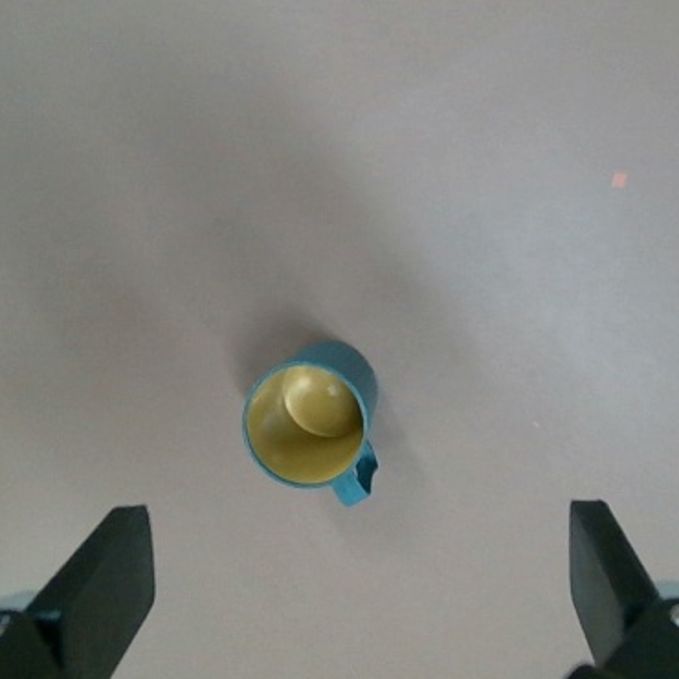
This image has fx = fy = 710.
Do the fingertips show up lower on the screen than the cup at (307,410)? yep
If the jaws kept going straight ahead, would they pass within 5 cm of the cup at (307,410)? nope
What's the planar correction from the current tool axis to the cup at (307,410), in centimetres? left 6.2 and down 9.9
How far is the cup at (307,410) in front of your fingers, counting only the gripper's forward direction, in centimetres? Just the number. 36.3
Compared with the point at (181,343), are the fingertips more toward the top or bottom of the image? bottom
